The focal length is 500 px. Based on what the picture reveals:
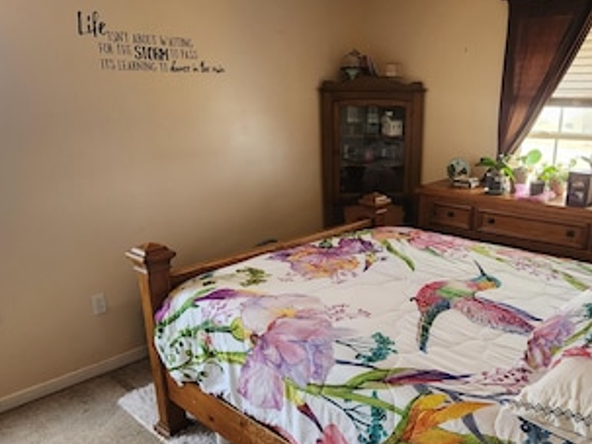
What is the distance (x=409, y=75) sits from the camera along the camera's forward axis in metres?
3.98

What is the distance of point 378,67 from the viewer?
13.6 feet

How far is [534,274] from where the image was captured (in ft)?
7.26

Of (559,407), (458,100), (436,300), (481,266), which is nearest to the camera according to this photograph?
(559,407)

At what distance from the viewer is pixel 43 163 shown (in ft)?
9.32

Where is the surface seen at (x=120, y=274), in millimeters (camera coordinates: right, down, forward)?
(-1001, 335, 3155)

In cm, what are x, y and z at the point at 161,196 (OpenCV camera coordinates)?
(-78, -13, 327)

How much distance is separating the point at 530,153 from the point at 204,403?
260 cm

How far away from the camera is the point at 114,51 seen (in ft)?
9.81

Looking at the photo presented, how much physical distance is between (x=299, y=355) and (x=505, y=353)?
2.28ft

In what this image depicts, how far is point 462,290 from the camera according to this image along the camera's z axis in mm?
2062

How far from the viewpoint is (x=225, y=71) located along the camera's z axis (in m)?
3.43

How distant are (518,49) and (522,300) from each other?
2.00 metres

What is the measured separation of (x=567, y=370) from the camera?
113 cm

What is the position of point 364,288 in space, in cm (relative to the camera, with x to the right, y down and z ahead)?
(32, 30, 219)

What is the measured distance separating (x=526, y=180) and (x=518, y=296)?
1.64 meters

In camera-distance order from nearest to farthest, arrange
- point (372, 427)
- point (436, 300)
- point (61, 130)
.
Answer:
point (372, 427) < point (436, 300) < point (61, 130)

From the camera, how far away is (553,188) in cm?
320

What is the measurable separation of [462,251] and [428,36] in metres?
1.94

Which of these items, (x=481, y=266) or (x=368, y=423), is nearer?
(x=368, y=423)

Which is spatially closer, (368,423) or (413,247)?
(368,423)

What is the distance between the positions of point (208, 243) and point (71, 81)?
3.95ft

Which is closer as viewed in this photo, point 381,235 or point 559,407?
point 559,407
